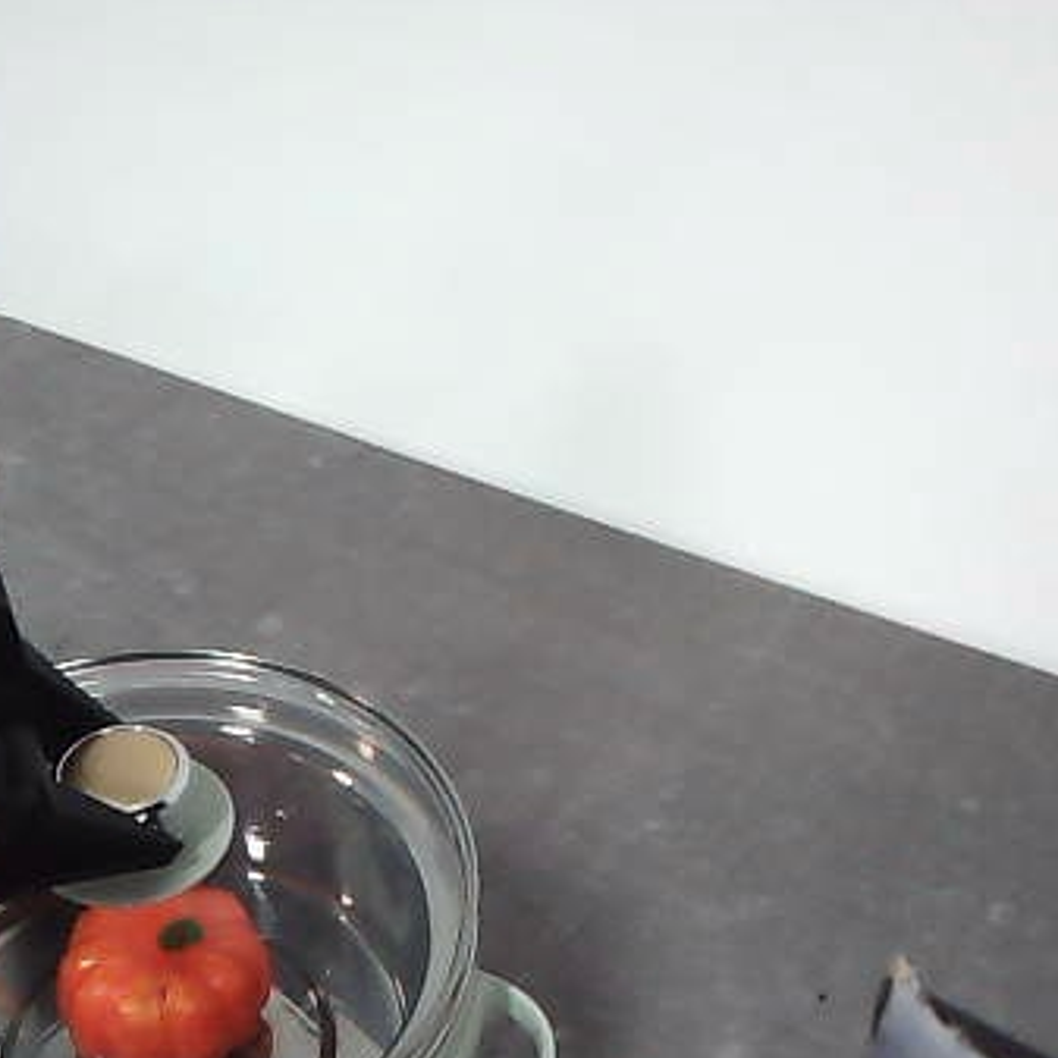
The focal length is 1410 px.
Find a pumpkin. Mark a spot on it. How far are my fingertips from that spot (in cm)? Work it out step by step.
Where the fingertips would meet: pixel (381, 1012), depth ≈ 13.4 cm
Pumpkin: pixel (164, 977), depth ≈ 52.8 cm
Forward = object depth − fingertip depth = 52.8 − 13.4 = 39.4 cm
Right of the fingertips ≈ -8.1 cm
Down from the fingertips ≈ 6.3 cm
Total distance = √(forward² + right² + down²) = √(39.4² + (-8.1)² + 6.3²) = 40.7 cm
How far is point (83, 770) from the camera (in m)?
0.476
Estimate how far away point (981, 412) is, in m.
0.757
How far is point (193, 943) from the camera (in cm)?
53.9
